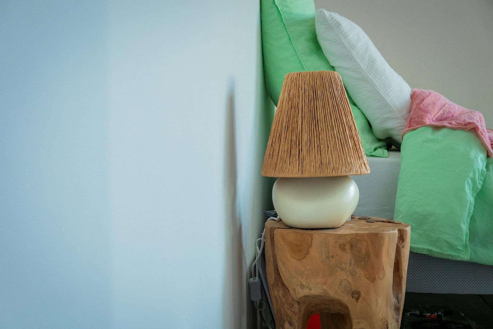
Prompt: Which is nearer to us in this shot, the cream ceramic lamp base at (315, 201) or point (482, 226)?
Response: the cream ceramic lamp base at (315, 201)

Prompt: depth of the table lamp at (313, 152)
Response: 4.1 feet

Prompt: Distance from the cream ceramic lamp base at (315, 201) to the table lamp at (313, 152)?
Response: 0.4 feet

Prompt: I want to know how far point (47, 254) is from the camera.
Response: 2.2 feet

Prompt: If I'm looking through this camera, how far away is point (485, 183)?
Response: 5.4 feet

